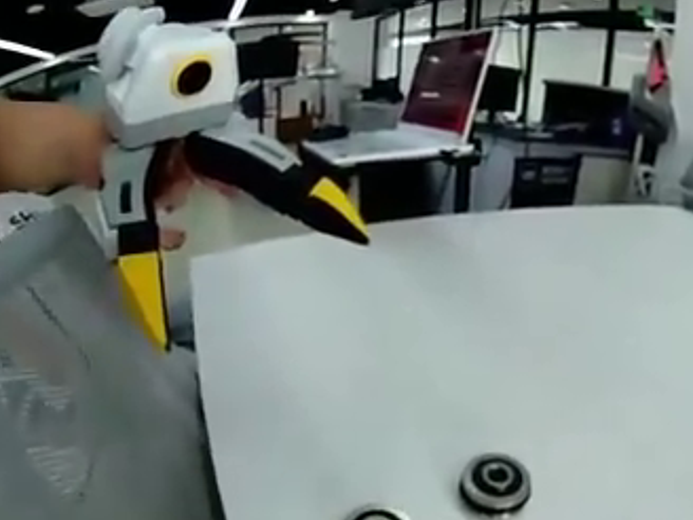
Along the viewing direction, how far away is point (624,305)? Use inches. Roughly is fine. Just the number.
18
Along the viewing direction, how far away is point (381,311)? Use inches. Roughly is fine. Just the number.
18
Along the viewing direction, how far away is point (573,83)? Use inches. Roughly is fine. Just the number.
116
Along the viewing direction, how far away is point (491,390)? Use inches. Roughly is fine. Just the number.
13
